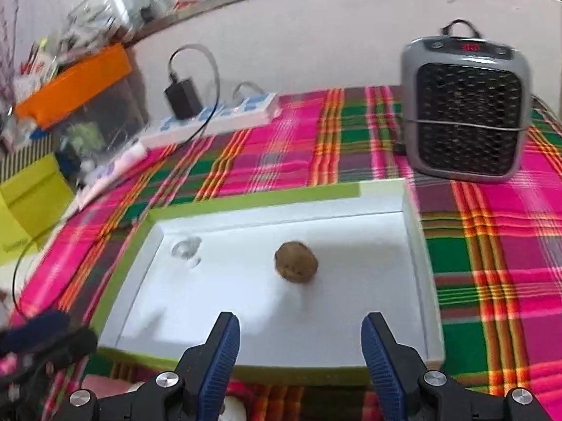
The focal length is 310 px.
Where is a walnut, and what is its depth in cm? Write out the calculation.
Location: (296, 261)
Edge pixels: (278, 248), (313, 278)
Size in the image = sqrt((313 - 278)^2 + (278 - 248)^2) = 46 px
Real size ≈ 3.2 cm
Depth = focal length * real size / size in the image = 310 * 3.2 / 46 = 21.6 cm
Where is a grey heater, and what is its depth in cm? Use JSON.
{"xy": [467, 108], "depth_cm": 20.1}
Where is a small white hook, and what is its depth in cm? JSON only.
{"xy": [186, 248], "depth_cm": 25.5}
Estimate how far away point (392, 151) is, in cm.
31.4
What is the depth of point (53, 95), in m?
0.379
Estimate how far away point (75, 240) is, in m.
0.344
